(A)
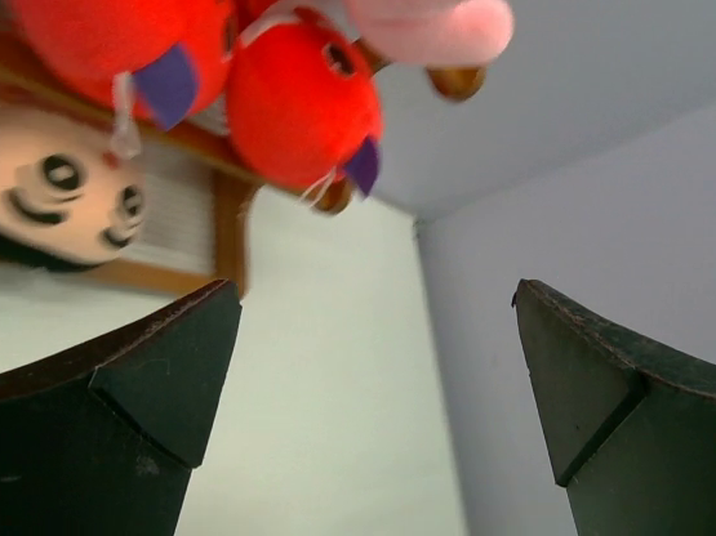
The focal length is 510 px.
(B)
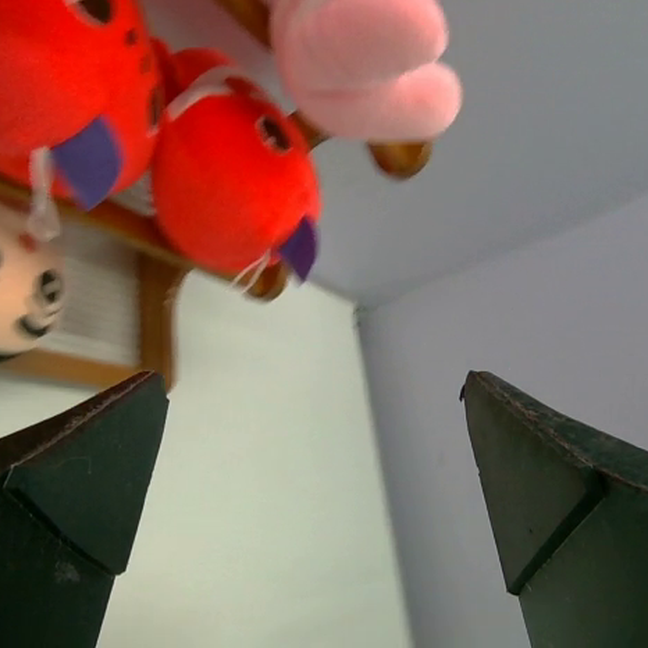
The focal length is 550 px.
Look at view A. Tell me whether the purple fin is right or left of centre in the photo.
left
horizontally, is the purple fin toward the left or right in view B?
left
